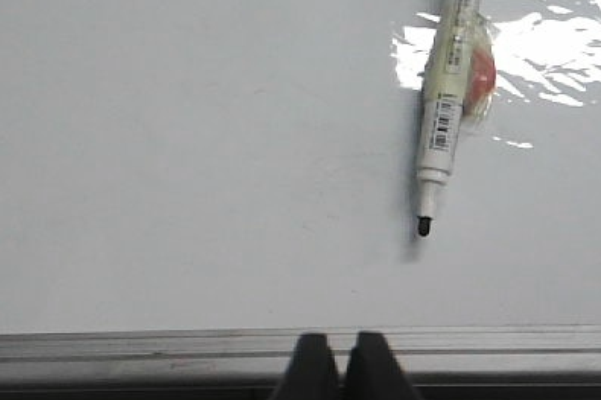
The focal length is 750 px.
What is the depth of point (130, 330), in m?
0.292
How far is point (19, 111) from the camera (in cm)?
32.2
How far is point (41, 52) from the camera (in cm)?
33.1
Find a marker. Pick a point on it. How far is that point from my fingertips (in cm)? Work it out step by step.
Where the fingertips would meet: at (337, 386), depth ≈ 11.6 cm
Marker: at (449, 66), depth ≈ 30.1 cm
Ahead = object depth - fingertip depth = 30.1 - 11.6 = 18.5 cm
Right of the fingertips ≈ 4.4 cm
Down from the fingertips ≈ -7.6 cm
Straight-line distance = √(ahead² + right² + down²) = √(18.5² + 4.4² + (-7.6)²) = 20.5 cm
